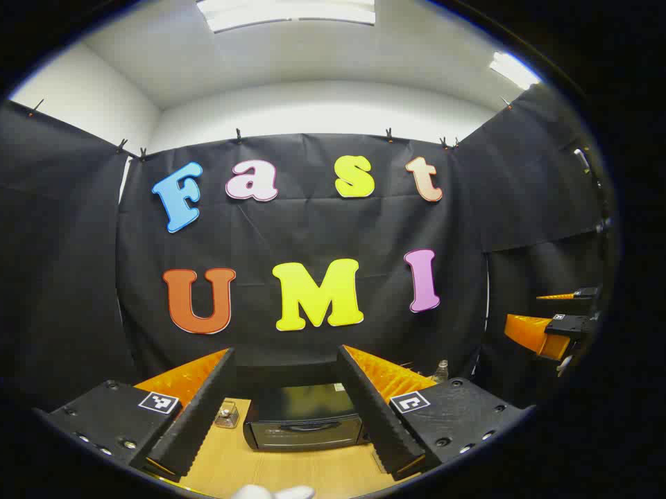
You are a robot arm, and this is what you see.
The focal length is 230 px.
Prompt: Need depth of the oven at (x=306, y=419) from the camera.
Response: approx. 0.505 m

Prompt: Give me the range from the camera to point (x=190, y=399).
Response: approx. 0.058 m

Prompt: Let me know the depth of point (x=114, y=233).
Response: approx. 0.622 m

Prompt: What distance separates point (x=220, y=330) from the camera?
Response: approx. 0.726 m

Prompt: Work out how far point (x=190, y=399) is from the oven at (x=306, y=419).
Response: approx. 0.704 m

Prompt: What's the z-distance of point (x=126, y=219) from the camera?
Response: approx. 0.680 m

